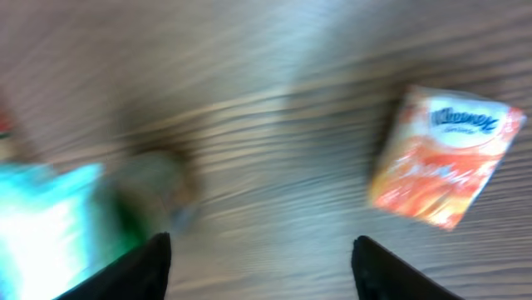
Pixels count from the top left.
For pointing at the packet at (455,129), the required shift in the wrist image is up.
To be level with the packet at (455,129), the gripper must still advance 5.6 centimeters.
The packet at (455,129) is positioned to the gripper's right.
